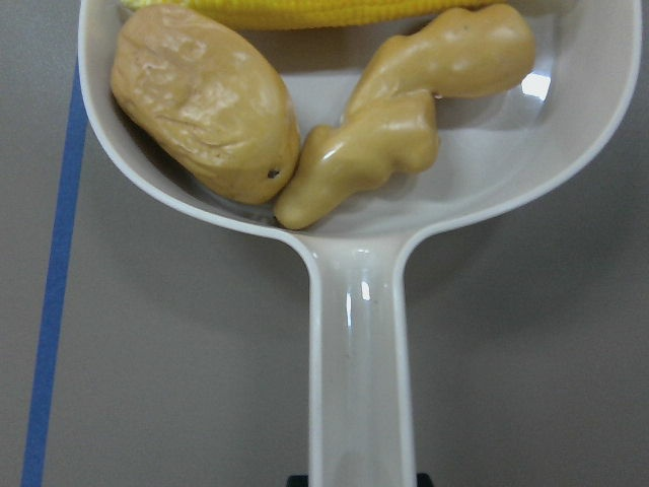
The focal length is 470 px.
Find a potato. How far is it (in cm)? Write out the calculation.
Position in the image: (190, 80)
Endpoints: (126, 23), (292, 173)
Apparent size = sqrt((292 - 126)^2 + (173 - 23)^2) = 224 px
True size ≈ 8.1 cm
Depth = focal length * true size / apparent size = 470 * 8.1 / 224 = 17.0 cm
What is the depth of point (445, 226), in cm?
17.0
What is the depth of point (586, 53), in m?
0.204
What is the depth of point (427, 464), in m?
0.210
